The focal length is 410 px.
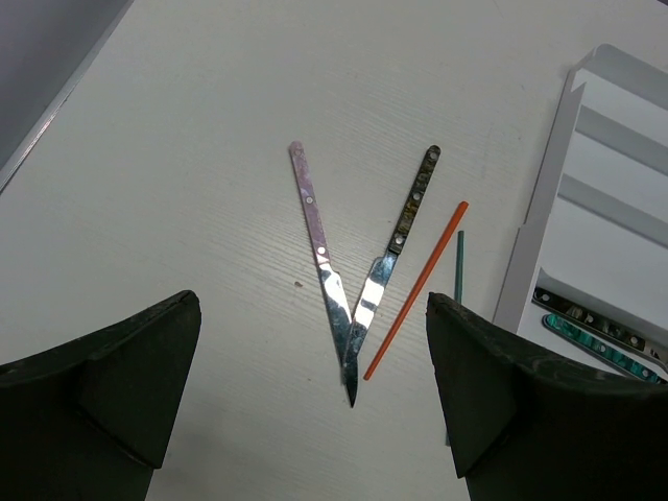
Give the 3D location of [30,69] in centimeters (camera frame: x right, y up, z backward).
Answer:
(-25.8, 16.2, -35.4)

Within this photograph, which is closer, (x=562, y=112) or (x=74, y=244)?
(x=74, y=244)

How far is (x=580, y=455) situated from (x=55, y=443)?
0.285 feet

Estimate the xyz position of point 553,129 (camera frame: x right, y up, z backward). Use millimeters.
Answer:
(235, 128, -418)

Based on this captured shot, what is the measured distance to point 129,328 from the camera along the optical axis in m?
0.104

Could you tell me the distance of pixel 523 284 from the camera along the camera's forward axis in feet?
1.151

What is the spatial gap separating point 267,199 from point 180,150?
89 millimetres

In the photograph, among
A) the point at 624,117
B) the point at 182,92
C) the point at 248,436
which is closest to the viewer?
the point at 248,436

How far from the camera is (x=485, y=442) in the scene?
9.3 centimetres

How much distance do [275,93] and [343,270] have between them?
18.0cm

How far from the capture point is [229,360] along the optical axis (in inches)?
13.08

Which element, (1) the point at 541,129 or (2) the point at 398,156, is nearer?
(2) the point at 398,156

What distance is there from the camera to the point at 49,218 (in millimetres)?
334

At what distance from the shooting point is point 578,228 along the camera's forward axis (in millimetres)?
401

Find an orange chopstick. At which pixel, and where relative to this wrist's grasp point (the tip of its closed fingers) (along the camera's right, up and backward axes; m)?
[416, 286], offset (0.087, -0.012, -0.217)

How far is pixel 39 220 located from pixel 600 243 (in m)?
0.512

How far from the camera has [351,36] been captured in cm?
41.2

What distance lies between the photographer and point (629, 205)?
15.27 inches

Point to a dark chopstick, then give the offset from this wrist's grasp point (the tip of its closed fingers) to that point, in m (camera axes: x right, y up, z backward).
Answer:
[458, 261], offset (0.128, 0.010, -0.228)
